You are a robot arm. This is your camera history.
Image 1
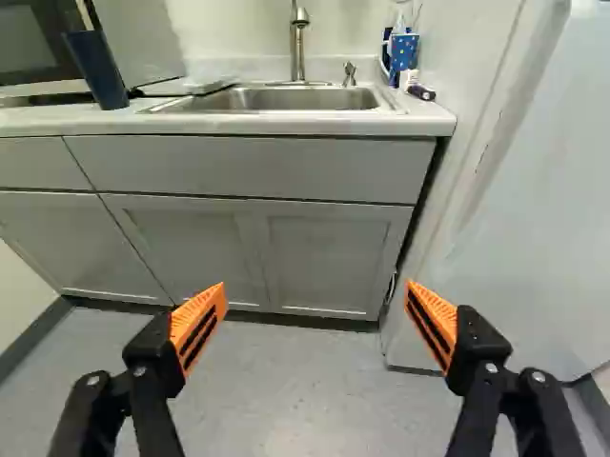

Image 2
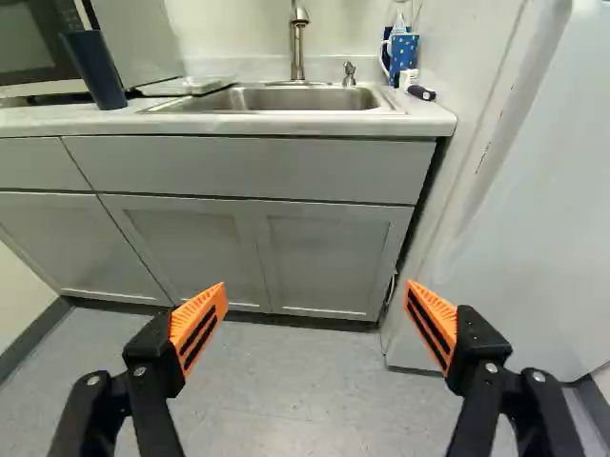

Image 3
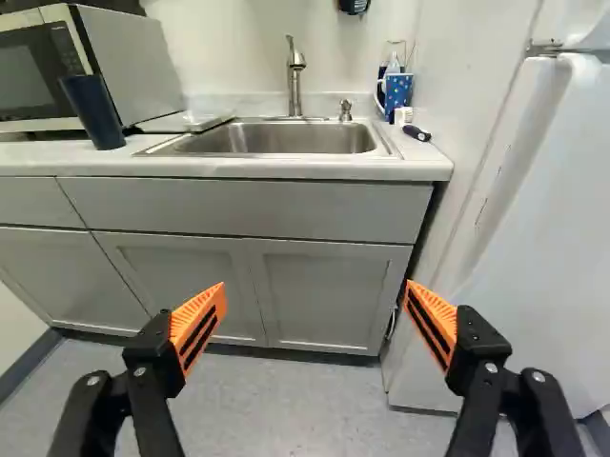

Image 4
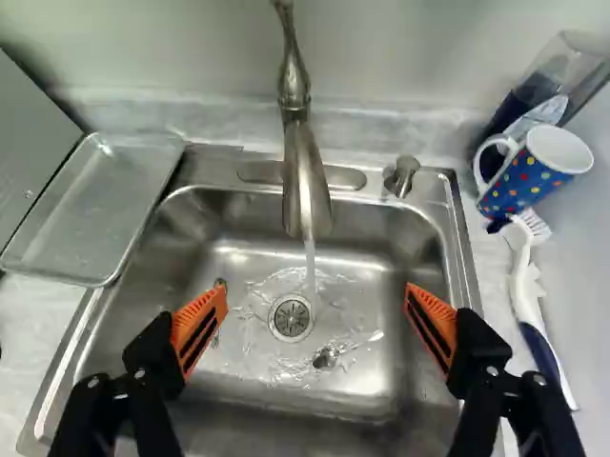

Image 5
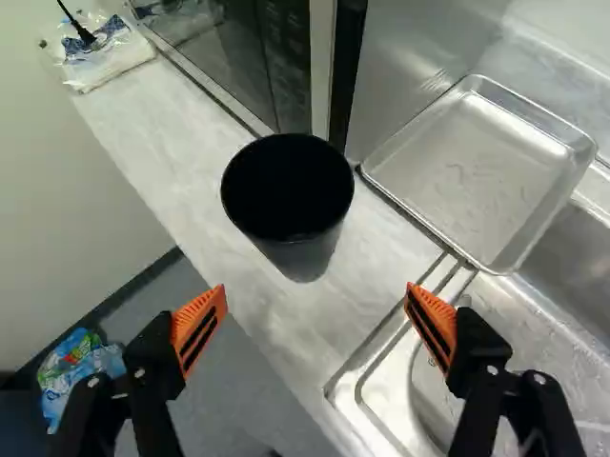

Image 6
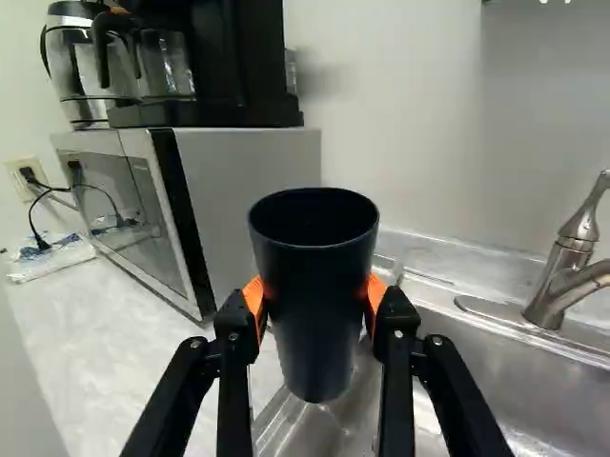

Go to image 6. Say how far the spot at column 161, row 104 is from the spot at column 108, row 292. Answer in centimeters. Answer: The distance separating the spot at column 161, row 104 and the spot at column 108, row 292 is roughly 42.8 cm.
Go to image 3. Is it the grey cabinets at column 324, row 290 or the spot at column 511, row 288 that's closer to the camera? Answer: Looking at the grey cabinets at column 324, row 290 and the spot at column 511, row 288, the camera sits closer to the spot at column 511, row 288.
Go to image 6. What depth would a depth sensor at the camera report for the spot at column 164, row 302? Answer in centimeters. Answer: The camera is separated from the spot at column 164, row 302 by 46.1 cm.
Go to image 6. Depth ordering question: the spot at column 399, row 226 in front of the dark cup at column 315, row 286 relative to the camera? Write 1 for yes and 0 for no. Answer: 0
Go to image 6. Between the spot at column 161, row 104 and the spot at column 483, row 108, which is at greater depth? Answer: Measured from the camera, the farther of the spot at column 161, row 104 and the spot at column 483, row 108 is the spot at column 483, row 108.
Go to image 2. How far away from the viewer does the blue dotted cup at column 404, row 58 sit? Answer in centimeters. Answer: The distance between the lens and the blue dotted cup at column 404, row 58 is 71.6 cm.
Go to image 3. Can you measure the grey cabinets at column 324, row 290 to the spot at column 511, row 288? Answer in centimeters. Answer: Going straight from the grey cabinets at column 324, row 290 to the spot at column 511, row 288 covers 43.3 cm.
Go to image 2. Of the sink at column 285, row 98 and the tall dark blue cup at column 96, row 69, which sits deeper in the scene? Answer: From the camera's viewpoint, the farther of the sink at column 285, row 98 and the tall dark blue cup at column 96, row 69 is the sink.
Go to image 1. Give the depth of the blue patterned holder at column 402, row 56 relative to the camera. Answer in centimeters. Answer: The blue patterned holder at column 402, row 56 sits 71.8 cm from the camera.
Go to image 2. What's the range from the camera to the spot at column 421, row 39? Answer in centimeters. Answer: From the lens, the spot at column 421, row 39 is about 69.1 cm away.
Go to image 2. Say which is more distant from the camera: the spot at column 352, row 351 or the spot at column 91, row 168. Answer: Measured from the camera, the farther of the spot at column 352, row 351 and the spot at column 91, row 168 is the spot at column 352, row 351.
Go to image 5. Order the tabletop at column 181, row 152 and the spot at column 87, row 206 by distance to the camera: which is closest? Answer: Between the tabletop at column 181, row 152 and the spot at column 87, row 206, the one that comes first in depth is the tabletop at column 181, row 152.
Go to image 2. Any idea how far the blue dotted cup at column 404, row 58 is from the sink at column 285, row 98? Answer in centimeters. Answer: The estimated distance from the sink at column 285, row 98 to the blue dotted cup at column 404, row 58 is 42.0 cm.
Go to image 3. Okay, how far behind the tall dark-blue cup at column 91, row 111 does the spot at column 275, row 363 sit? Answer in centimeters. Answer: The camera's distance to the spot at column 275, row 363 is greater than its distance to the tall dark-blue cup at column 91, row 111 by 39.1 cm.
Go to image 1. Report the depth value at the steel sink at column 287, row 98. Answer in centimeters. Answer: As far as I can tell, the steel sink at column 287, row 98 is 84.0 cm from the camera.
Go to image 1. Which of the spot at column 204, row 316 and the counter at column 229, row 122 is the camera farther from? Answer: Between the spot at column 204, row 316 and the counter at column 229, row 122, the more distant from the lens is the counter at column 229, row 122.
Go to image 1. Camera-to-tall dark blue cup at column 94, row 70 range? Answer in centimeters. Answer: From where the picture was taken, the tall dark blue cup at column 94, row 70 is about 51.2 cm away.
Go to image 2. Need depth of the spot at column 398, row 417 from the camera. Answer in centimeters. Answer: Looking through the camera, the spot at column 398, row 417 is about 71.1 cm away.
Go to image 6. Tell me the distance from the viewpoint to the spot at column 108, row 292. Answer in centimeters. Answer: In camera coordinates, the spot at column 108, row 292 has a depth of 48.8 cm.
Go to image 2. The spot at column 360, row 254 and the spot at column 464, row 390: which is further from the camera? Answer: Between the spot at column 360, row 254 and the spot at column 464, row 390, the one lying at greater depth is the spot at column 360, row 254.
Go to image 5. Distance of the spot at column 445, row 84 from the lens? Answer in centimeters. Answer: From the lens, the spot at column 445, row 84 is about 34.7 cm away.
